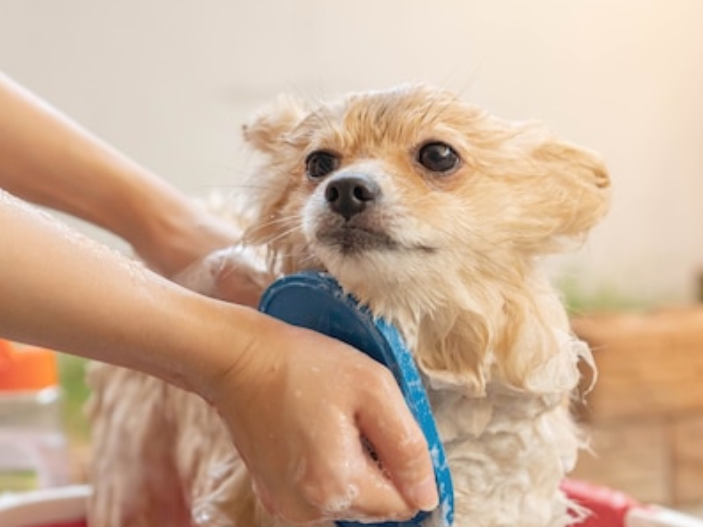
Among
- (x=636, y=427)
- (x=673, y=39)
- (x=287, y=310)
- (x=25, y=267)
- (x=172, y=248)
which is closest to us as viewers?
(x=25, y=267)

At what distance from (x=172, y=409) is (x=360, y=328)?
12.1 inches

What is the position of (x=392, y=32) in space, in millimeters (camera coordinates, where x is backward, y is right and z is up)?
(-2066, 58, 331)

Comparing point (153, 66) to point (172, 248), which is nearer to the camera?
point (172, 248)

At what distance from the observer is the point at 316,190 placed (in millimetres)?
764

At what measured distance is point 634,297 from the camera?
7.49 feet

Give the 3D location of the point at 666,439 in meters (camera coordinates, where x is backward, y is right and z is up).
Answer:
(-1.85, 0.41, -0.23)

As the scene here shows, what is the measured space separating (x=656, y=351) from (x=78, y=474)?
0.73 meters

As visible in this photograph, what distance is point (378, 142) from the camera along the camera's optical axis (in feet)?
2.53

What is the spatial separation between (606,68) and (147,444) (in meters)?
1.38

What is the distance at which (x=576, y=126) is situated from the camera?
2202 millimetres

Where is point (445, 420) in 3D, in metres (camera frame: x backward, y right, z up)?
(-0.78, 0.05, -0.09)

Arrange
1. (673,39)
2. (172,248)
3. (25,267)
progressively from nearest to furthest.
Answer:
1. (25,267)
2. (172,248)
3. (673,39)

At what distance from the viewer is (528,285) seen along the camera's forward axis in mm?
778

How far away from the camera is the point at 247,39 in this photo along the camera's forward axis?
1998mm

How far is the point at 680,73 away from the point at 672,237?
0.87ft

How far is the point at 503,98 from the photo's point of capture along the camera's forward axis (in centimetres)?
212

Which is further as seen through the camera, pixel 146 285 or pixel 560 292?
pixel 560 292

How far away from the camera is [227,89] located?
6.55ft

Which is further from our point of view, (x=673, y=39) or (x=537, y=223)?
(x=673, y=39)

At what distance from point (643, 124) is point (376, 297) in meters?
1.62

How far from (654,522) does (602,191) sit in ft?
0.99

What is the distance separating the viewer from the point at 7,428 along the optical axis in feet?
4.63
